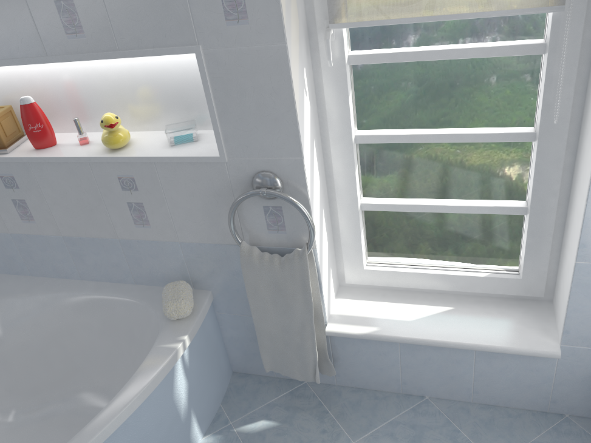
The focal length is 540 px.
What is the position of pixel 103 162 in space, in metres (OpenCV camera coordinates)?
(-0.64, -0.20, 1.80)

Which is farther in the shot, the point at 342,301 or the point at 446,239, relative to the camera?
the point at 342,301

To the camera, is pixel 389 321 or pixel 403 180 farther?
pixel 389 321

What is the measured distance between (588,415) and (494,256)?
2.10 ft

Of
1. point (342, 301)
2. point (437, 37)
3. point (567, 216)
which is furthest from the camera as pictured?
point (342, 301)

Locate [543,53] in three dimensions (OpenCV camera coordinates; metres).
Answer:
(0.66, -0.45, 1.44)

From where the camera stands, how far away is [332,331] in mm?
1905

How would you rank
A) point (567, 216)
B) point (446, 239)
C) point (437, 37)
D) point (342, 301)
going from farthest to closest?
point (342, 301) → point (446, 239) → point (567, 216) → point (437, 37)

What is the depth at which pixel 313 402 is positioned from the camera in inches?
81.3

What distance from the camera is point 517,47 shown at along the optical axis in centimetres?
145

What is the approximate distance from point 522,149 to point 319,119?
2.03ft

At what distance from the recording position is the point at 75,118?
1850 mm

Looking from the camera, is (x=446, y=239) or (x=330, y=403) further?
(x=330, y=403)

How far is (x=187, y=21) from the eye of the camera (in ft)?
4.72

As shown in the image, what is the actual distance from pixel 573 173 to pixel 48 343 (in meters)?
1.99

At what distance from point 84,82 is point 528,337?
1.72 m

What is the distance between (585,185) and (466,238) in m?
0.46

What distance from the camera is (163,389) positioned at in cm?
175

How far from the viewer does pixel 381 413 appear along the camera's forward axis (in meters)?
1.98

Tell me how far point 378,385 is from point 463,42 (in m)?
1.26

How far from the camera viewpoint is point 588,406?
183 centimetres

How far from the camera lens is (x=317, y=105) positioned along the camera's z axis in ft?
5.59

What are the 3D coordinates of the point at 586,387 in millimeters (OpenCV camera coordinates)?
(960, 548, 1783)
